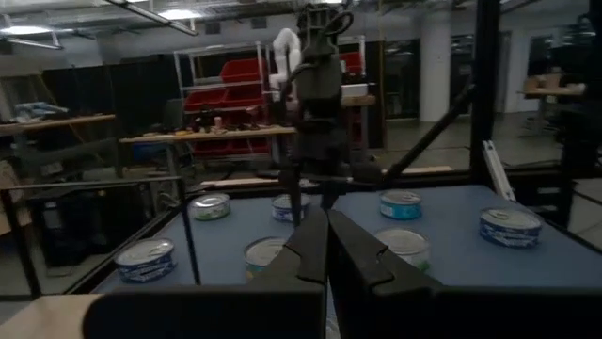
**Do I correct left or right to get aligned with the tin at column 145, row 262?**
left

**by how far is the tin at column 145, row 262 above or below the gripper axis in the wrist cam image
Report lengths in inches. Count up as positive.**
-8.7

**What forward advance puts the fingertips level with the tin at column 145, row 262, in inches?**
10.8

